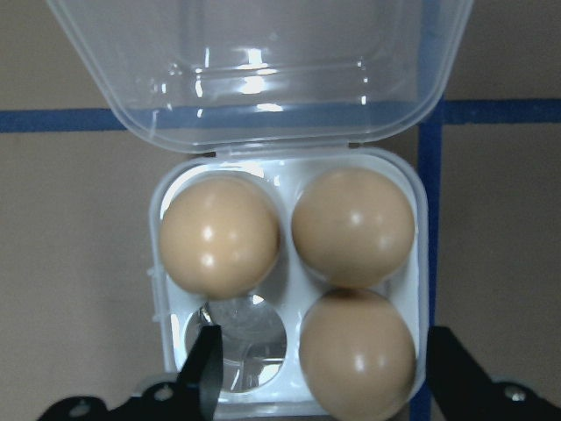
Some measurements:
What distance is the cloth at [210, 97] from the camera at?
Not found
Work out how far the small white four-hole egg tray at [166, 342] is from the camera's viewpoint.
18.4 cm
